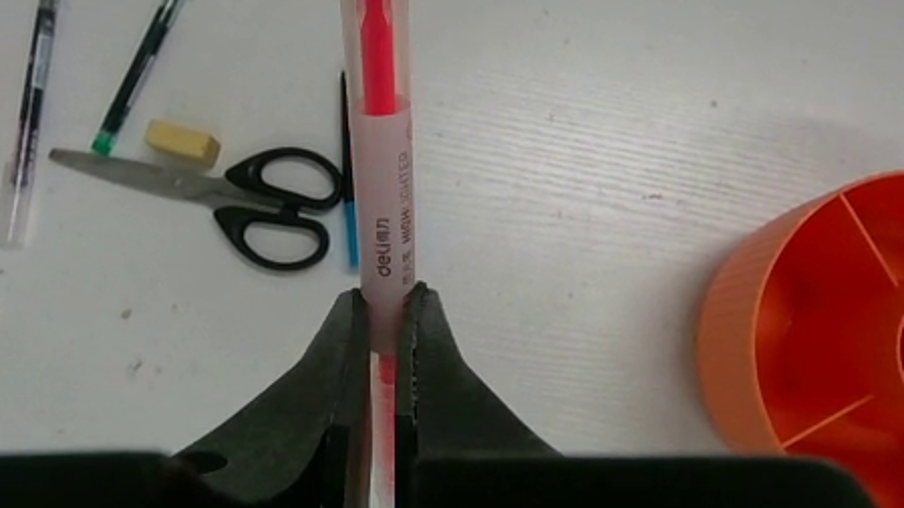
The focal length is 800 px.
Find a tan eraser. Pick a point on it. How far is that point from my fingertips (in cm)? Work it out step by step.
Where the fingertips would meet: at (394, 308), depth ≈ 14.9 cm
Tan eraser: at (180, 140), depth ≈ 39.8 cm
Forward = object depth − fingertip depth = 39.8 − 14.9 = 24.9 cm
Right of the fingertips ≈ -11.6 cm
Down from the fingertips ≈ -5.2 cm
Total distance = √(forward² + right² + down²) = √(24.9² + (-11.6)² + (-5.2)²) = 28.0 cm
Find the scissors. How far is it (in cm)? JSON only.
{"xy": [242, 198], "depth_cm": 40.9}
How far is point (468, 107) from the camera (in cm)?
42.2
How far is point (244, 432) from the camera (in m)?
0.083
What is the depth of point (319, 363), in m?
0.104
